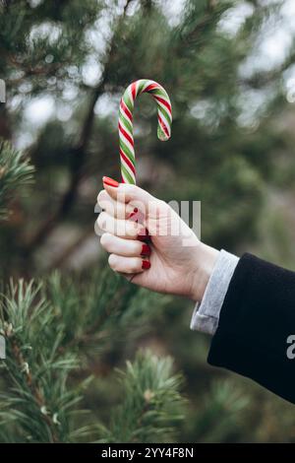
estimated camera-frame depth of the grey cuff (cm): 85
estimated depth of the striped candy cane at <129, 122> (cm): 83
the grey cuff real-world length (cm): 8
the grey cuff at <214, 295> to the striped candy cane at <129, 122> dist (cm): 20
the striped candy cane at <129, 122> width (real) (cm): 5
